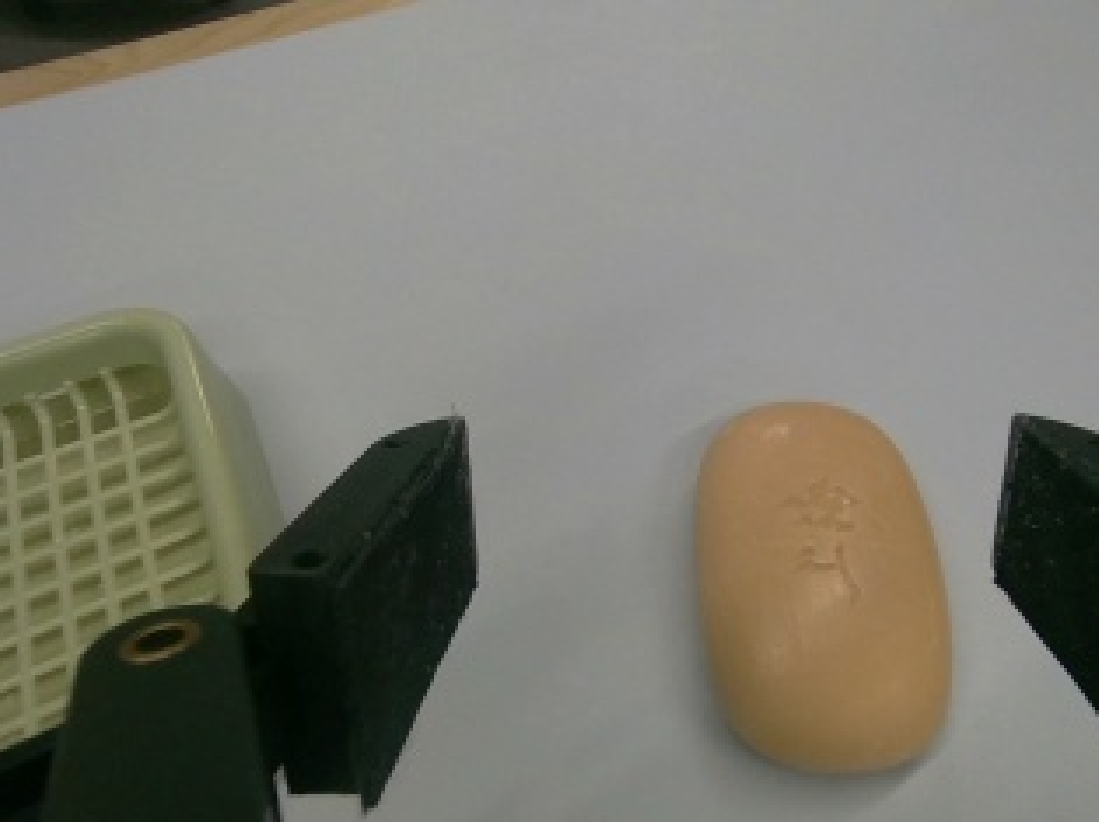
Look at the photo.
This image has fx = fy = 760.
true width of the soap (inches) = 2.2
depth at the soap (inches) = 6.5
